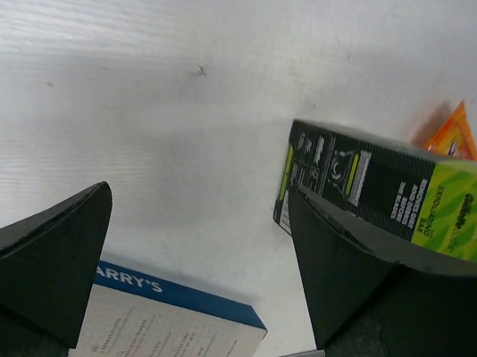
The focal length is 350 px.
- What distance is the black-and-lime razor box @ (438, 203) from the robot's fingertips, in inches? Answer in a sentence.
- The Euclidean distance from the gripper fingertips to the black-and-lime razor box @ (438, 203) is 5 in.
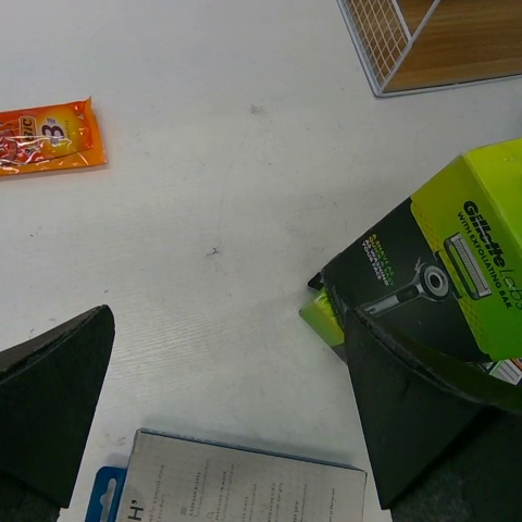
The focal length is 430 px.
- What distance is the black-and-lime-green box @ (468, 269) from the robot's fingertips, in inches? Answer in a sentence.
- The Euclidean distance from the gripper fingertips to the black-and-lime-green box @ (468, 269) is 5 in.
